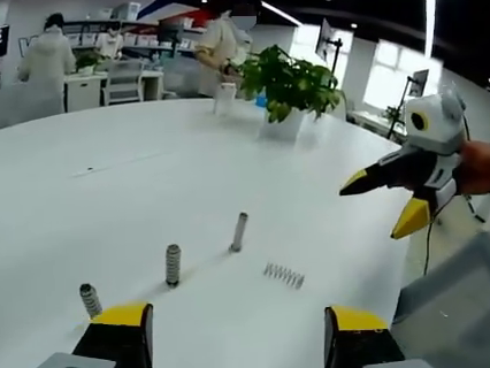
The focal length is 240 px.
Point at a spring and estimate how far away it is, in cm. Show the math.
Location: (293, 278)
Edge pixels: (265, 266), (302, 283)
Size in pixels = sqrt((302 - 265)**2 + (283 - 266)**2) = 41 px
True size ~ 5.4 cm
Distance = focal length * true size / size in pixels = 240 * 5.4 / 41 = 31.6 cm
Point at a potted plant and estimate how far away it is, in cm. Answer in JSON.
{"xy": [86, 60], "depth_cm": 246.0}
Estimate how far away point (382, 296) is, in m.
0.29
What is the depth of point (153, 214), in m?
0.36
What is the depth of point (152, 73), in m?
2.67
